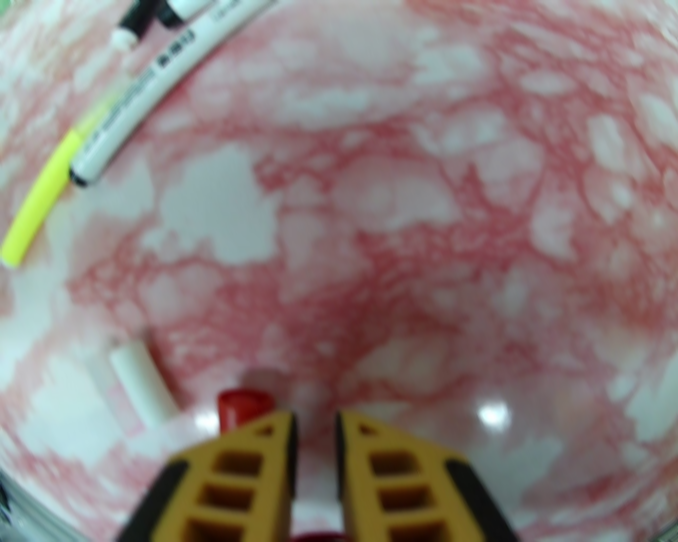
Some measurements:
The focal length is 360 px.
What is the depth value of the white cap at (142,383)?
Looks like 10.4 cm.

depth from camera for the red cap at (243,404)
Around 9.6 cm.

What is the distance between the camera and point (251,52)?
Its depth is about 11.5 cm.

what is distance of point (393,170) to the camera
About 10.0 cm from the camera.

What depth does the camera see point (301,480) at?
10.1 cm or so.

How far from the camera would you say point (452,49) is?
9.7 cm from the camera.

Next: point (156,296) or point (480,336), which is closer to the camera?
Point (480,336) is in front.

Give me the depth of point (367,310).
10.0 cm from the camera.

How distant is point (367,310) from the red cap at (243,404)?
4.6 cm or so.

